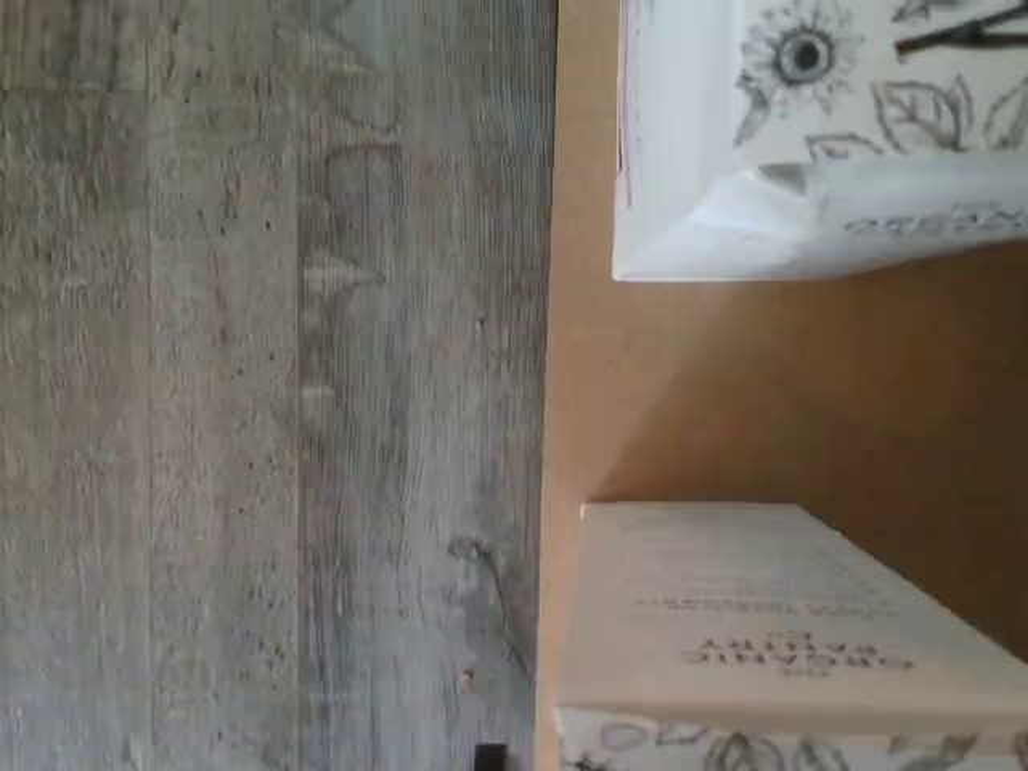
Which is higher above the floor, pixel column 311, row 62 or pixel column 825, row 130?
pixel column 825, row 130
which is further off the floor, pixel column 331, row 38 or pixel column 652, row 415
pixel column 652, row 415
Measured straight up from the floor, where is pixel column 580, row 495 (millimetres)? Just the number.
71
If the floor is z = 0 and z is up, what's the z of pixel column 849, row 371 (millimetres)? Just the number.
77
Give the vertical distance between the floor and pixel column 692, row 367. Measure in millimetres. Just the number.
74
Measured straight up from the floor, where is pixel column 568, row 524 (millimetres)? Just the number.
70
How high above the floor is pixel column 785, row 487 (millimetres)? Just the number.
76
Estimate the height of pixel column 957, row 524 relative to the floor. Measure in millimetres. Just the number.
79
